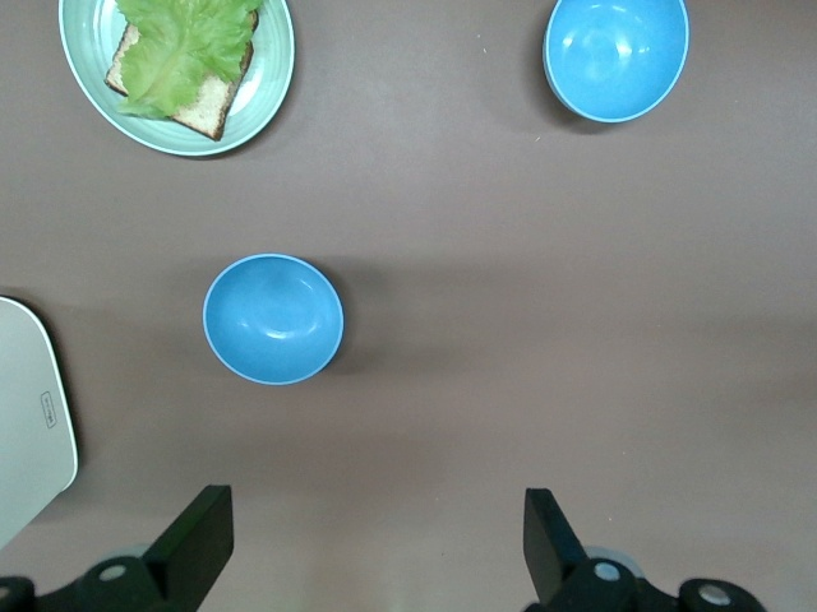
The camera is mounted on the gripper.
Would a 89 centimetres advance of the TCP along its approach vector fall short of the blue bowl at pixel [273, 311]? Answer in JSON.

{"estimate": false}

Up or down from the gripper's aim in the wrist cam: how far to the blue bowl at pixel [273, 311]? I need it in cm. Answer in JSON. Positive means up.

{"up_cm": 3.0}

